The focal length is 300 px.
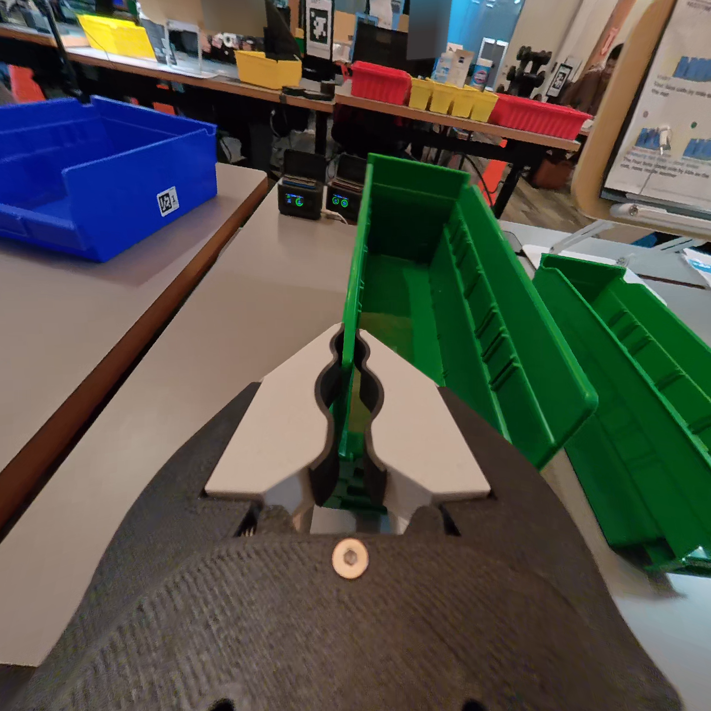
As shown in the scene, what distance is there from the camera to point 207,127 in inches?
18.56

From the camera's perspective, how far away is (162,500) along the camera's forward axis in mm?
62

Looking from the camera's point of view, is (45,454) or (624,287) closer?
(45,454)

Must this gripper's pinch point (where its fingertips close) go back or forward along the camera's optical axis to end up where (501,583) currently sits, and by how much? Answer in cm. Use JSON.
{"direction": "back", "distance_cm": 10.5}

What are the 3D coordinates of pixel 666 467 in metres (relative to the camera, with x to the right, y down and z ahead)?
(0.203, 0.073, 0.195)

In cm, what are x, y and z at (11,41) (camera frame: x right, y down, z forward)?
(-155.2, -141.7, 134.5)

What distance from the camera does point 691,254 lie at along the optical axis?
72.4cm

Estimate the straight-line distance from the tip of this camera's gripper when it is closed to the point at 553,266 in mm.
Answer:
318

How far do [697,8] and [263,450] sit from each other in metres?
0.629

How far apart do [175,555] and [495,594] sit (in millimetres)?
55

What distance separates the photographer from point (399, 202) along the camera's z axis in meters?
0.320

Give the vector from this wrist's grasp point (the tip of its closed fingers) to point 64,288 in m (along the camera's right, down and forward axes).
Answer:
(-0.311, -0.057, 0.167)

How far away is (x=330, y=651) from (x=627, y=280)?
0.763m

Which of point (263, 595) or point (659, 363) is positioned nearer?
point (263, 595)

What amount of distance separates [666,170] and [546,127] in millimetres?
1502

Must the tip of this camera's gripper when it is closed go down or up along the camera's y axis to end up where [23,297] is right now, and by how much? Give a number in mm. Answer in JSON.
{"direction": "up", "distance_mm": 45}

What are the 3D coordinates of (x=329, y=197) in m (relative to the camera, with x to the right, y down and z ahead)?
(-0.049, -0.294, 0.556)

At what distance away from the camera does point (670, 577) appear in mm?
223

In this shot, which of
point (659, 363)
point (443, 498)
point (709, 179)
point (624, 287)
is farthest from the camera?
point (709, 179)

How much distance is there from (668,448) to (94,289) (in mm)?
525

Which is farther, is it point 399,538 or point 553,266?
point 553,266

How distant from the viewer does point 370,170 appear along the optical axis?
0.276 meters

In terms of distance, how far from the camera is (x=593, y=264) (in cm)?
34.7

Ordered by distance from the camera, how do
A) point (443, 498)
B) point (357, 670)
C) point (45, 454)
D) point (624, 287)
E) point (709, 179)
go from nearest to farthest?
point (357, 670)
point (443, 498)
point (45, 454)
point (624, 287)
point (709, 179)

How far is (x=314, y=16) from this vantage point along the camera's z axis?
6.358ft

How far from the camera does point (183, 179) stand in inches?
17.35

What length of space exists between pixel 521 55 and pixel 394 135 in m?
0.813
